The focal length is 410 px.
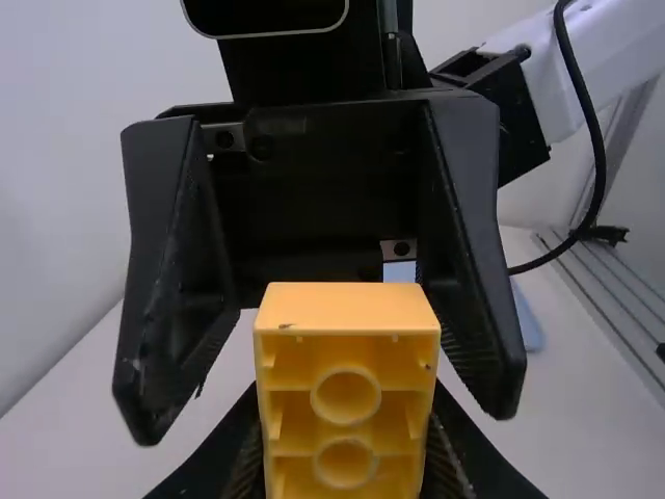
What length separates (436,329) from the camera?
0.227 ft

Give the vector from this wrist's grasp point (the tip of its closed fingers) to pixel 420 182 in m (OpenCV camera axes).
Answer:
(0.023, -0.056, 0.026)

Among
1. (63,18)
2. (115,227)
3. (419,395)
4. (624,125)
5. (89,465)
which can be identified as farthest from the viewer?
(624,125)

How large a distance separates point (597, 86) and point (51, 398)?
1.629ft

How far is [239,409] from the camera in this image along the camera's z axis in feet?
0.248

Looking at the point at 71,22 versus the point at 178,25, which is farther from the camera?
the point at 178,25

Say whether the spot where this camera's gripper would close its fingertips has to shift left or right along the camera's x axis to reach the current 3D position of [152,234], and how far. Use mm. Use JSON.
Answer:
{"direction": "left", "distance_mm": 40}

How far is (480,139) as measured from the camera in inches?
4.04

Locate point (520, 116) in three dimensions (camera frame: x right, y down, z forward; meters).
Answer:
(0.087, -0.066, 0.196)

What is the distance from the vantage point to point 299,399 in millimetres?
74

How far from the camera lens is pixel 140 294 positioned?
77 millimetres

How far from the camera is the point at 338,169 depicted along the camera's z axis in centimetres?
12.6

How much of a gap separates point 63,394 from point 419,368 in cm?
44.1

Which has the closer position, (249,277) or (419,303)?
(419,303)

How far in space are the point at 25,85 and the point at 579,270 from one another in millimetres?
772

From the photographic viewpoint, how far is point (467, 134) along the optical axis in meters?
0.104

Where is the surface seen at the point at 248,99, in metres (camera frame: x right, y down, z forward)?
(-0.030, -0.049, 0.129)

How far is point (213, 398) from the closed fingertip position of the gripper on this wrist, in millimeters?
354

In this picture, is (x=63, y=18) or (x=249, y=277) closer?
(x=249, y=277)

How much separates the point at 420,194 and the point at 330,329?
6.5 cm

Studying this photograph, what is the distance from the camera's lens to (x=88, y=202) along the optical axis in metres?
0.456

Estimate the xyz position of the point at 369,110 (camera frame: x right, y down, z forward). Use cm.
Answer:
(0.8, -4.2, 11.9)

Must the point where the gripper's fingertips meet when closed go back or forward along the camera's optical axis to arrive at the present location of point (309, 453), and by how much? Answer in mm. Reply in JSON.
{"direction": "back", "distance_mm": 21}

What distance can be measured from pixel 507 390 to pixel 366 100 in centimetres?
8.7

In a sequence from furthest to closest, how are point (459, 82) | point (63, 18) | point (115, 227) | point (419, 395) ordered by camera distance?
point (115, 227) → point (63, 18) → point (459, 82) → point (419, 395)

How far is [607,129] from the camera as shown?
0.709 meters

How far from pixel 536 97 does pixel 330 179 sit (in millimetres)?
131
